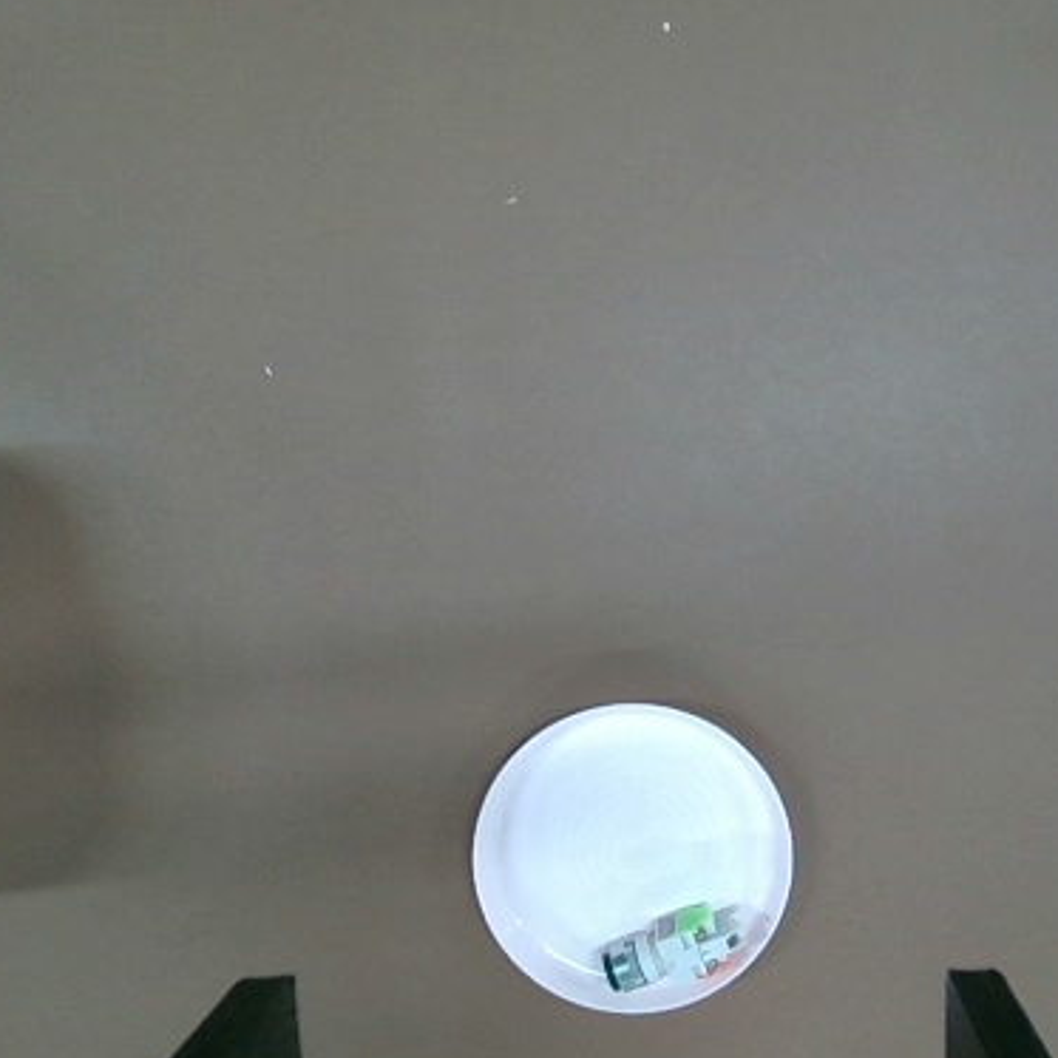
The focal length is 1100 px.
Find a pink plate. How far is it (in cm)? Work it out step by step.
Position in the image: (554, 877)
Edges: (472, 859), (792, 859)
Apparent size = 792 - 472 = 320 px
Actual size: about 18.6 cm
Distance from the camera = focal length * actual size / apparent size = 1100 * 18.6 / 320 = 63.9 cm
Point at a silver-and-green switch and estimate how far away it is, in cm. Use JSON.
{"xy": [667, 951], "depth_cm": 62.9}
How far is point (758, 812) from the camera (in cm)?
64.2
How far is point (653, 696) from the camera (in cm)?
64.1
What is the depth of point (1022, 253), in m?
0.620
